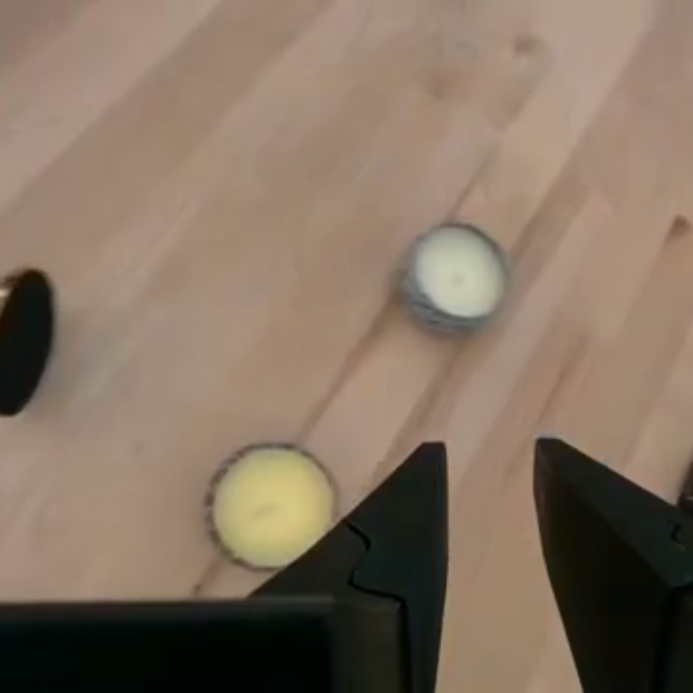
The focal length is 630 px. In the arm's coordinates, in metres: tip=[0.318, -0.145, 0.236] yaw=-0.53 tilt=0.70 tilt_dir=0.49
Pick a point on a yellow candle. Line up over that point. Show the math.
Yellow candle: at (272, 505)
Spot straight below the gripper: (276, 486)
Offset right in the picture ≈ -0.001 m
Offset up in the picture ≈ -0.009 m
Picture right, in the arm's axes = (cos(yaw), sin(yaw)) = (cos(-0.53), sin(-0.53)) = (0.863, -0.506)
Picture up, in the arm's axes = (-sin(yaw), cos(yaw)) = (0.506, 0.863)
Move = offset right × picture right + offset up × picture up = -0.001 × (0.863, -0.506) + (-0.009) × (0.506, 0.863) = (-0.005, -0.007) m
New position = tip + move = (0.318, -0.145) + (-0.005, -0.007) = (0.313, -0.152) m
Distance to move = √((-0.005)² + (-0.007)²) = 0.009 m
Lined up before moving (within 0.02 m)? 0.009 < 0.02, so yes
